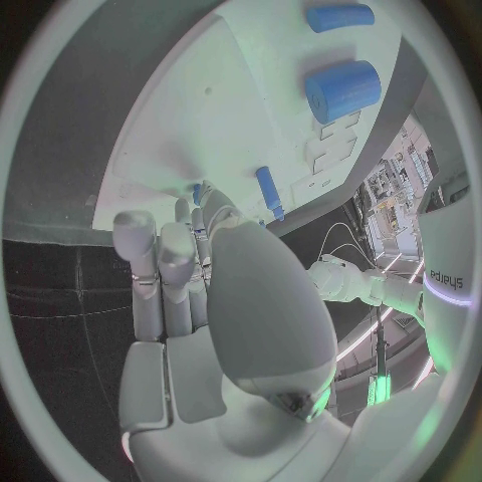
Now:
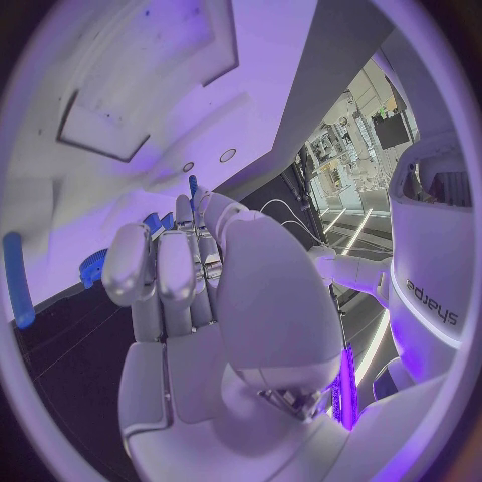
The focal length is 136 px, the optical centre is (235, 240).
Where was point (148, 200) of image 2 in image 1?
[286, 195]
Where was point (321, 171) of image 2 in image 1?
[378, 209]
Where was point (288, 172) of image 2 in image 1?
[348, 205]
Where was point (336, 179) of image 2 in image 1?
[393, 219]
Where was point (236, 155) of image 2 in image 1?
[327, 184]
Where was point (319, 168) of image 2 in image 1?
[376, 206]
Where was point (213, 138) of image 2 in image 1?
[325, 173]
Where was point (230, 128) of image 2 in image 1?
[332, 170]
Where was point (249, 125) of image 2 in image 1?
[338, 169]
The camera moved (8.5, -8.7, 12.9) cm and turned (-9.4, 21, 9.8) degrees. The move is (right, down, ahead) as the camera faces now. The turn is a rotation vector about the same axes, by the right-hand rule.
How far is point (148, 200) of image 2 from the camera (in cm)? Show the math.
In image 1: (286, 195)
Lens distortion: too large to triangulate
Depth: about 12.8 cm
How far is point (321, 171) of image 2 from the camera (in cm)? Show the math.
In image 1: (378, 209)
Lens distortion: too large to triangulate
Depth: about 280.7 cm
